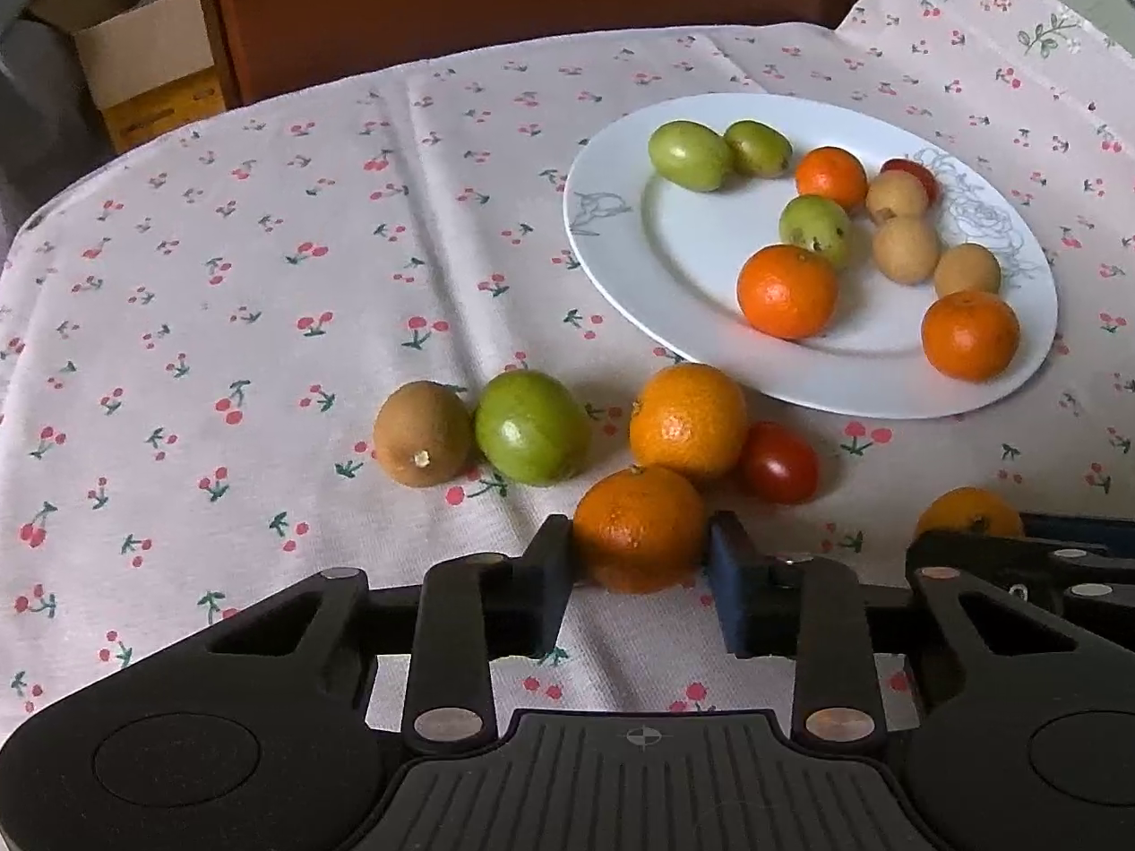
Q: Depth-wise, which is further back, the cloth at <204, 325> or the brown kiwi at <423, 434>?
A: The cloth.
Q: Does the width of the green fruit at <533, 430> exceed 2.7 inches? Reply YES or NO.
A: NO.
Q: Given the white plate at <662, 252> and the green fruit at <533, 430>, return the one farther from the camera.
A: The white plate.
